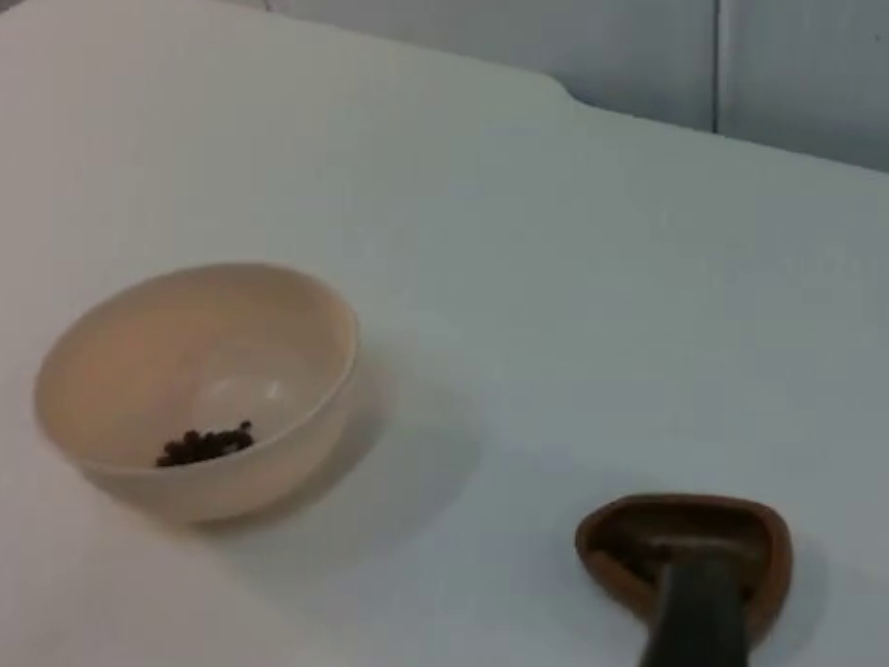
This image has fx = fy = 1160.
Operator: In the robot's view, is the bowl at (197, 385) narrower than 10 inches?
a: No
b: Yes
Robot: b
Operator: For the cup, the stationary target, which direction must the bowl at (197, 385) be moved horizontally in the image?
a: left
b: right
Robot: b
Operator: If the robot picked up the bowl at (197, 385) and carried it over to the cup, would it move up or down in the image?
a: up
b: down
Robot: b
